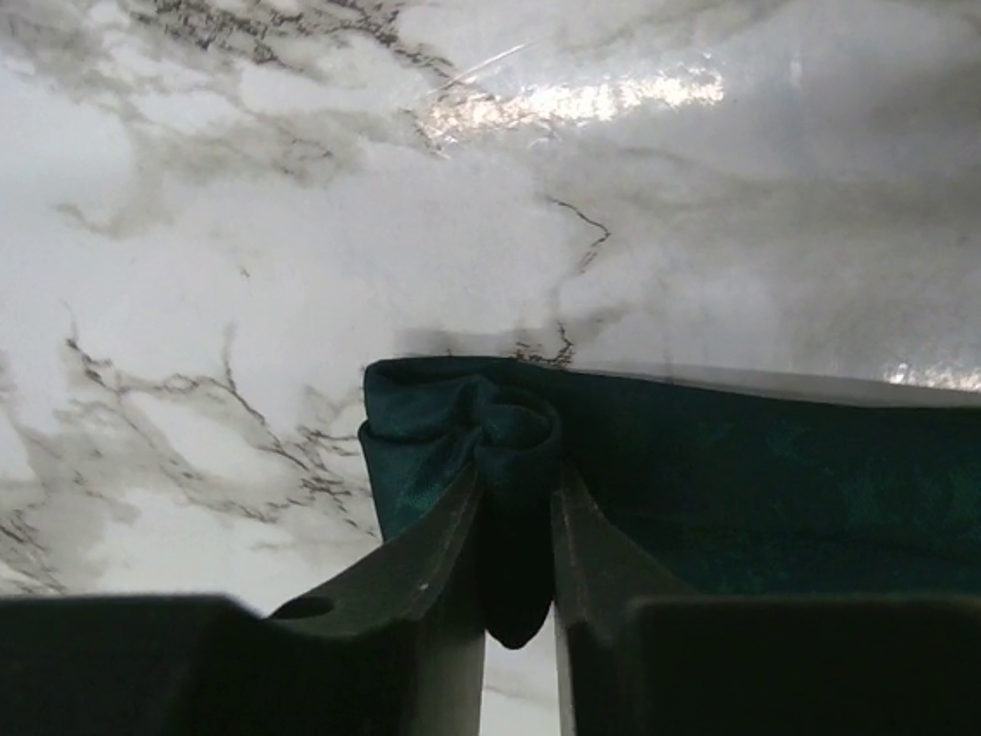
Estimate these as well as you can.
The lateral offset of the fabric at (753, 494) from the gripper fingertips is 50 millimeters to the right.
